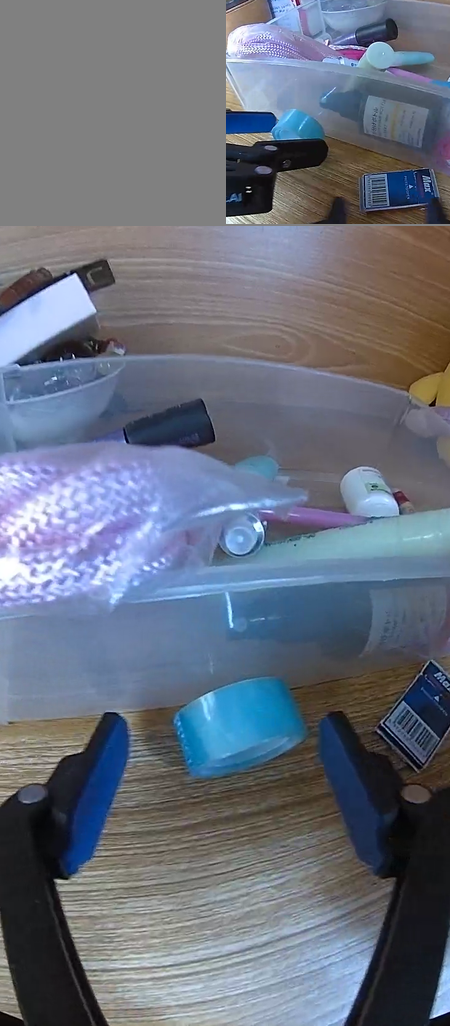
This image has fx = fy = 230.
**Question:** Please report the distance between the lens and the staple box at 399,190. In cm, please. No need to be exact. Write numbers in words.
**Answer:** fourteen centimetres

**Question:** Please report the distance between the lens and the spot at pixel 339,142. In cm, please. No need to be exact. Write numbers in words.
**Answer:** nineteen centimetres

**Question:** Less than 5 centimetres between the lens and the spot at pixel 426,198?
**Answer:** no

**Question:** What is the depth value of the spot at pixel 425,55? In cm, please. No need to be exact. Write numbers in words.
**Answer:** twenty-three centimetres

